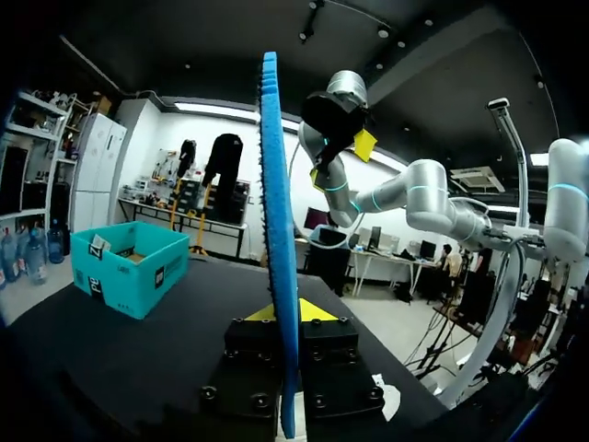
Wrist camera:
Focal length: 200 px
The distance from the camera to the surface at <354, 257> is 312 cm.
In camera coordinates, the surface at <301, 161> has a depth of 326 cm.
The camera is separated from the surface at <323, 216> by 327 cm.
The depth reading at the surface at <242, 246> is 331 cm.
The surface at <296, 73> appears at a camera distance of 241 cm.
